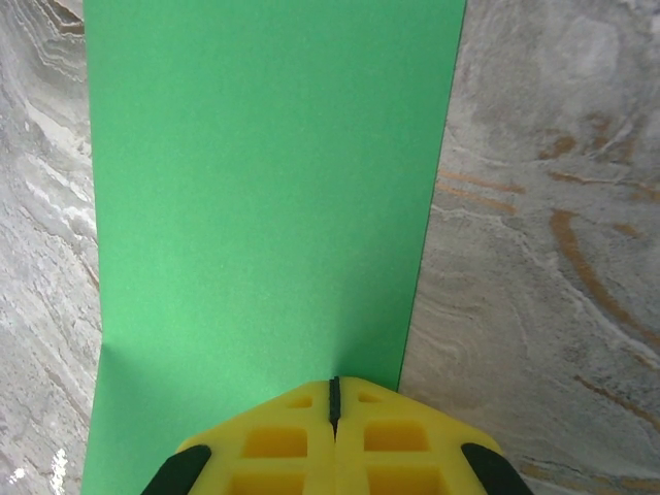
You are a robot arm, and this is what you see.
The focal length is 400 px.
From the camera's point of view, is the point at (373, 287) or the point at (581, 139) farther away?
point at (373, 287)

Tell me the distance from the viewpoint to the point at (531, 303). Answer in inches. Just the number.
2.8

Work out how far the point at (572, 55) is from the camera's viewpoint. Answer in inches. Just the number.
2.4

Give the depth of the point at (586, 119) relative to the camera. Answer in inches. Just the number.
2.5

